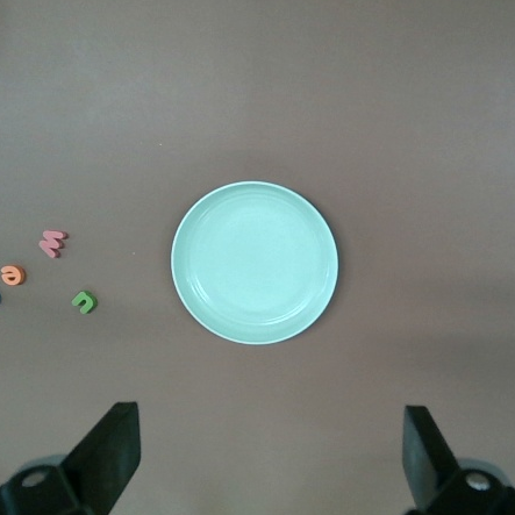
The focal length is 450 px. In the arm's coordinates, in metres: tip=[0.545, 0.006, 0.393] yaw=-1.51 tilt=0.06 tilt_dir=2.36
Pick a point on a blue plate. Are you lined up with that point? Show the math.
Blue plate: at (254, 258)
Where the gripper would land: (308, 250)
Offset right in the image ≈ -0.066 m
Offset up in the image ≈ -0.010 m
Image right, in the arm's axes = (cos(yaw), sin(yaw)) = (cos(-1.51), sin(-1.51)) = (0.061, -0.998)
Image up, in the arm's axes = (-sin(yaw), cos(yaw)) = (0.998, 0.061)
Move = offset right * image right + offset up * image up = -0.066 * (0.061, -0.998) + (-0.010) * (0.998, 0.061) = (-0.014, 0.065) m
Target = tip + move = (0.545, 0.006) + (-0.014, 0.065) = (0.531, 0.071) m
Length of the move = sqrt((-0.014)^2 + 0.065^2) = 0.066 m
Lined up (within 0.02 m)? 0.066 >= 0.02, so no
